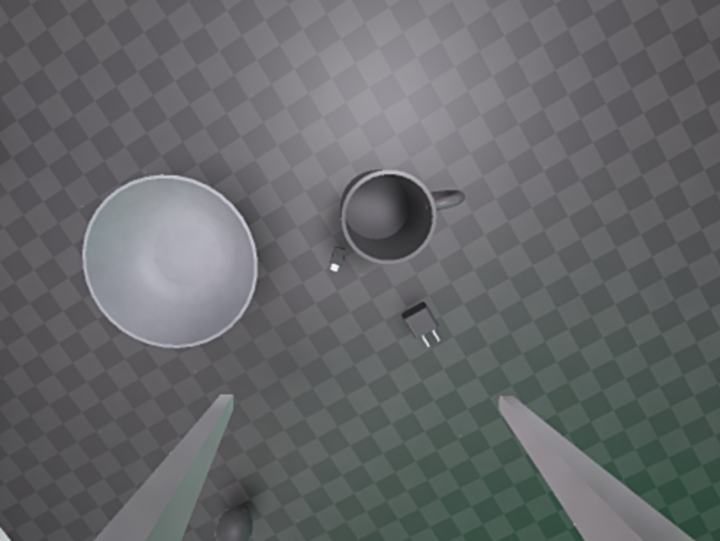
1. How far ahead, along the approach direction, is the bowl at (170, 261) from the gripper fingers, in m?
The forward offset of the bowl at (170, 261) from the gripper's fingertips along the approach axis is 0.31 m.
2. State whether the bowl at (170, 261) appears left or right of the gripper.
From the hand's current position, the bowl at (170, 261) is to the left.
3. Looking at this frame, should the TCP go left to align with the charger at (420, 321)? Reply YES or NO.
NO
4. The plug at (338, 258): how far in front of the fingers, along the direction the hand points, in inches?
For the fingertips to be even with the plug at (338, 258), the arm must advance 12 in.
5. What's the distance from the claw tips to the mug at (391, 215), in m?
Right now, the mug at (391, 215) is 0.31 m from the gripper tips.
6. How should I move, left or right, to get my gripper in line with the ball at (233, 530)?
To center on the ball at (233, 530), the arm must translate left.
